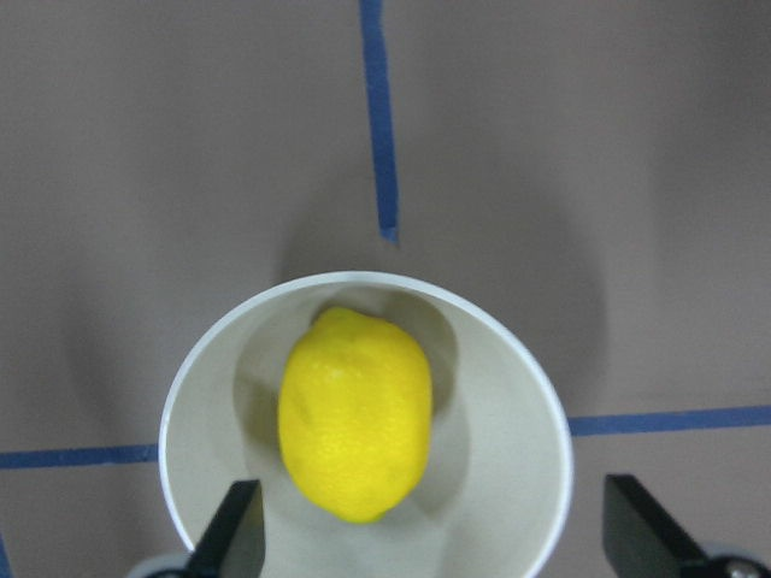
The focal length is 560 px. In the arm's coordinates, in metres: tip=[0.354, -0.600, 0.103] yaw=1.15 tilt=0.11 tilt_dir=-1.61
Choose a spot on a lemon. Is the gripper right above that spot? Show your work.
Lemon: pixel (355, 414)
Going straight down, the gripper lands at: (433, 408)
Error right in the image ≈ -0.028 m
Error up in the image ≈ 0.005 m
Image right, in the arm's axes = (cos(yaw), sin(yaw)) = (cos(1.15), sin(1.15)) = (0.408, 0.913)
Image up, in the arm's axes = (-sin(yaw), cos(yaw)) = (-0.913, 0.408)
Move = error right × image right + error up × image up = -0.028 × (0.408, 0.913) + 0.005 × (-0.913, 0.408) = (-0.016, -0.024) m
Target = tip + move = (0.354, -0.600) + (-0.016, -0.024) = (0.338, -0.624) m
Length of the move = √((-0.016)² + (-0.024)²) = 0.029 m
Lined up (within 0.02 m)? 0.029 ≥ 0.02, so no
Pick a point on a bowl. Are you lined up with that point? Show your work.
Bowl: pixel (507, 458)
Going straight down, the gripper lands at: (433, 408)
Error right in the image ≈ 0.030 m
Error up in the image ≈ -0.026 m
Image right, in the arm's axes = (cos(yaw), sin(yaw)) = (cos(1.15), sin(1.15)) = (0.408, 0.913)
Image up, in the arm's axes = (-sin(yaw), cos(yaw)) = (-0.913, 0.408)
Move = error right × image right + error up × image up = 0.030 × (0.408, 0.913) + (-0.026) × (-0.913, 0.408) = (0.036, 0.017) m
Target = tip + move = (0.354, -0.600) + (0.036, 0.017) = (0.390, -0.583) m
Length of the move = √(0.036² + 0.017²) = 0.040 m
Lined up (within 0.02 m)? 0.040 ≥ 0.02, so no
